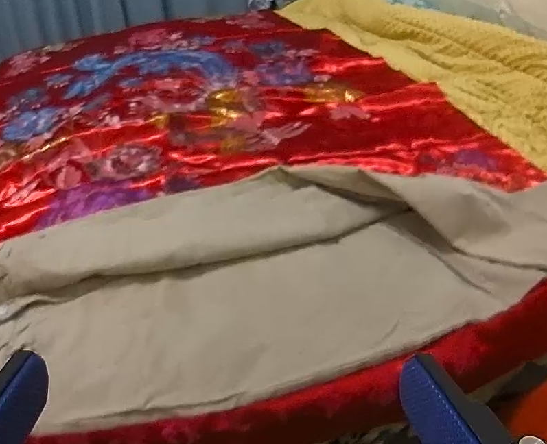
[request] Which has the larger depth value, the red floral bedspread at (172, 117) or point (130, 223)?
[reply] red floral bedspread at (172, 117)
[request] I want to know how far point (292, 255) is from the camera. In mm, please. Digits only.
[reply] 500
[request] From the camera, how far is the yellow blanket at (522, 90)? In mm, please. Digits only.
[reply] 845
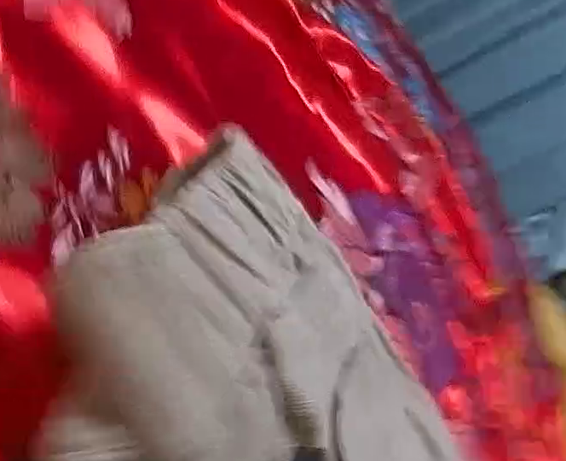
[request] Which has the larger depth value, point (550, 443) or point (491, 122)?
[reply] point (491, 122)
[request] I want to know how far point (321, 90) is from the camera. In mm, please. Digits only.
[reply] 370
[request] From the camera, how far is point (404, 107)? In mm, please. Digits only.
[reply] 530
